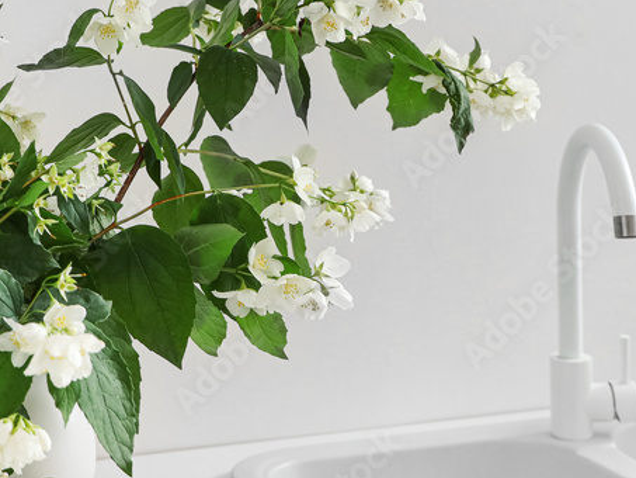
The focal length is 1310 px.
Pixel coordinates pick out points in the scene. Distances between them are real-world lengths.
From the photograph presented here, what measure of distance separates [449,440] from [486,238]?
0.86ft

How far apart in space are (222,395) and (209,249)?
0.65m

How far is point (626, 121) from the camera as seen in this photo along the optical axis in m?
1.61

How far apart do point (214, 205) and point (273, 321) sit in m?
0.10

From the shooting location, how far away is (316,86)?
1500 mm

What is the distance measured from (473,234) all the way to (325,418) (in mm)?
284

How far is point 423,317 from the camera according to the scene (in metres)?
1.56

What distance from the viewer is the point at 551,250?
1.61m

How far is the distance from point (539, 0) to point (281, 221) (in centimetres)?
77

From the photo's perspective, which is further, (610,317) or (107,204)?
(610,317)

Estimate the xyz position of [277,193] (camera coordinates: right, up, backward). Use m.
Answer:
(-0.03, 0.03, -0.93)

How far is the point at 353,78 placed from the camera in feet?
3.05

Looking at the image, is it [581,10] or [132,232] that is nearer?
[132,232]

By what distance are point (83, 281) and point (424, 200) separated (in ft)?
2.38

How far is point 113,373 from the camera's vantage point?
76 centimetres

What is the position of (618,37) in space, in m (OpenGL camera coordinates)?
(0.37, 0.25, -1.60)

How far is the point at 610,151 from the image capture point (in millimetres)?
1327

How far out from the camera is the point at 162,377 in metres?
1.48

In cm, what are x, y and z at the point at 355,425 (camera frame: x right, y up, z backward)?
(5, -22, -156)

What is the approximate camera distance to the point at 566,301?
142 cm

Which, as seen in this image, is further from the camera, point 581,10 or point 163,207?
point 581,10
